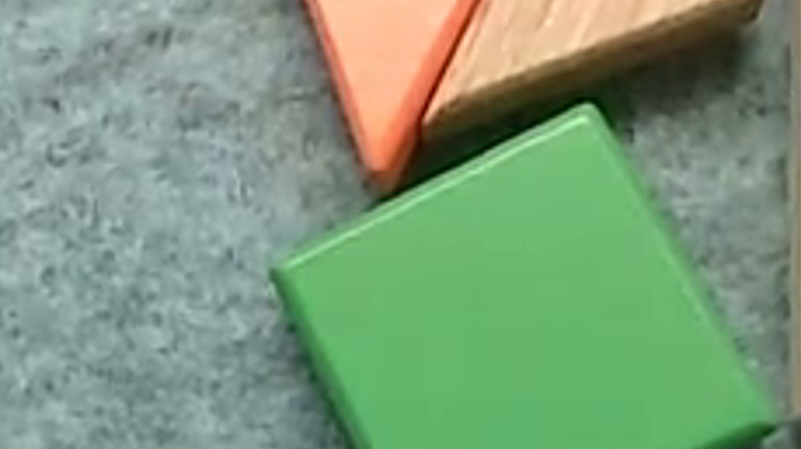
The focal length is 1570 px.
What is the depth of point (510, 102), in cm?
15.5
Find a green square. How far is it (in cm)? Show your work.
Location: (520, 346)
Edge pixels: (349, 432), (689, 262)
Apparent span = sqrt((689 - 349)**2 + (432 - 262)**2) = 380 px
Real span ~ 3.5 cm
Distance = focal length * real span / apparent span = 1570 * 3.5 / 380 = 14.5 cm
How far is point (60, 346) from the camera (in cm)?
16.6
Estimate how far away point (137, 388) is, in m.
0.163
